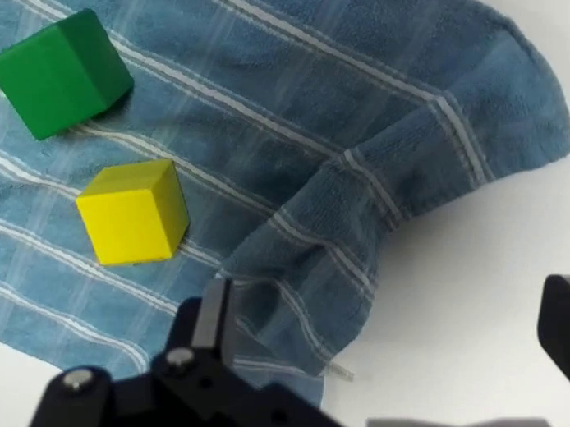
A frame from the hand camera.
**Would the green cube at (61,76) survive a crop that discards the left half of the image?**
no

**If you pan a magnifier downward starting at the photo's top edge, which of the green cube at (61,76) or the yellow cube at (131,217) does it pass over first?**
the green cube

